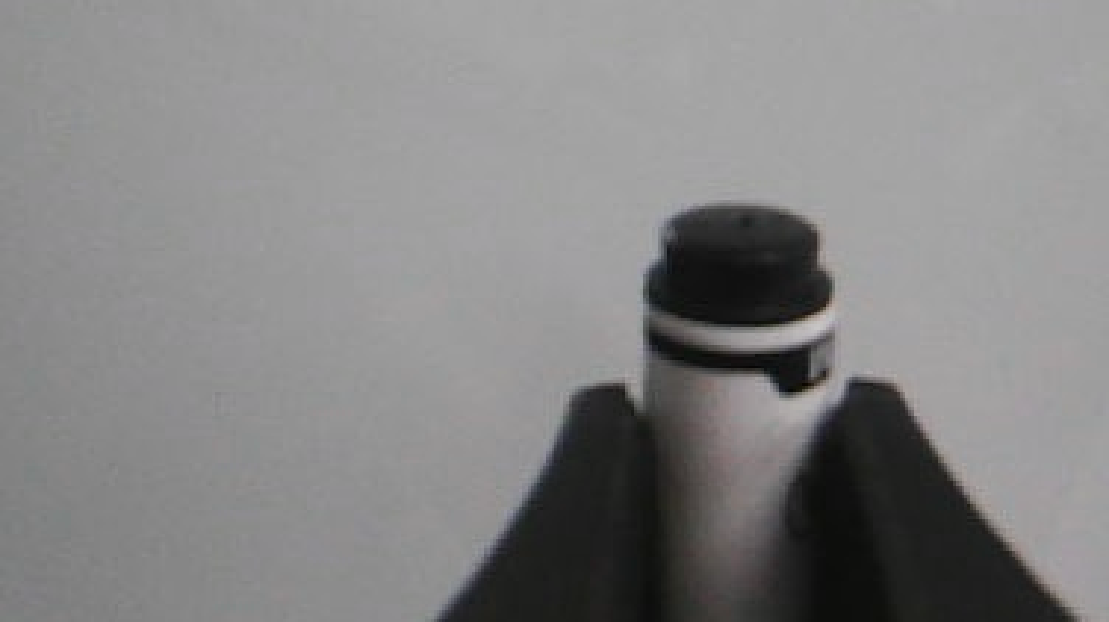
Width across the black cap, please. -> About 1.3 centimetres.
